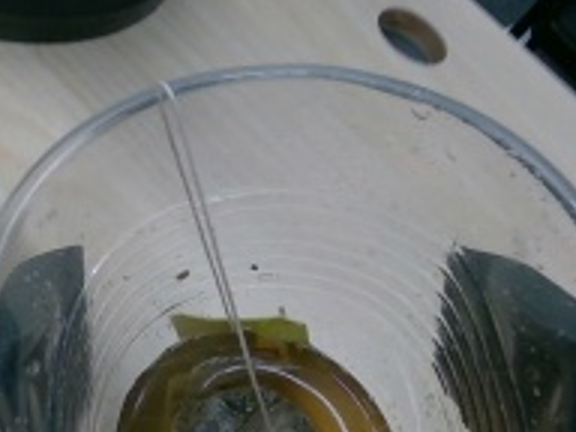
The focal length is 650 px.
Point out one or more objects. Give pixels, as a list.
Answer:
- thin white string (208, 241)
- clear plastic cup (313, 352)

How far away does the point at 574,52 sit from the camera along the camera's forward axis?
105.1 centimetres

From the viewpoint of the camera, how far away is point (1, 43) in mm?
291

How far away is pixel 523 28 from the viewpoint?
1.12m

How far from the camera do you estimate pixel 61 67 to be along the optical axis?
29.9 centimetres

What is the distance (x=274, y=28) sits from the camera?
1.251ft

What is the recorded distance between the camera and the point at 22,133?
0.27 meters

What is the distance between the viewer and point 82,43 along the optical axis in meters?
0.31

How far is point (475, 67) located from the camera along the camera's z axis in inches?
17.59
